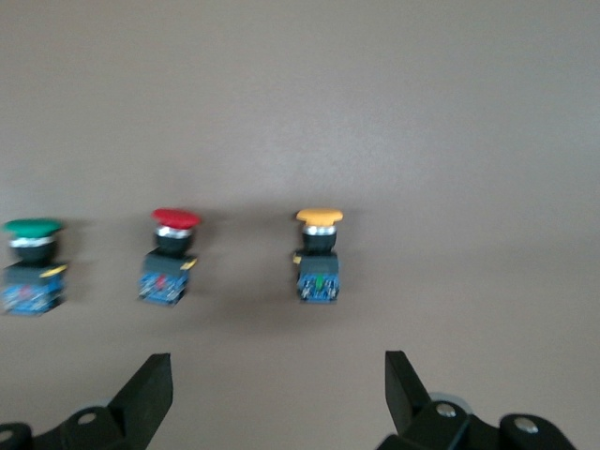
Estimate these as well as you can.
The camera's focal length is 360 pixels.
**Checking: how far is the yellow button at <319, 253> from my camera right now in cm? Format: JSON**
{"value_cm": 32.0}

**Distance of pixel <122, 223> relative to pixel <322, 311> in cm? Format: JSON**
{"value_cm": 20.1}

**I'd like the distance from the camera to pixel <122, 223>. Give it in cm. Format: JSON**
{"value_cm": 32.7}

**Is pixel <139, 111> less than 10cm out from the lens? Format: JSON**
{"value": false}

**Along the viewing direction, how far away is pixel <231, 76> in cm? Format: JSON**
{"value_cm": 31.6}

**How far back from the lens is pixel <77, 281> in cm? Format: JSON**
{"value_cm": 33.1}

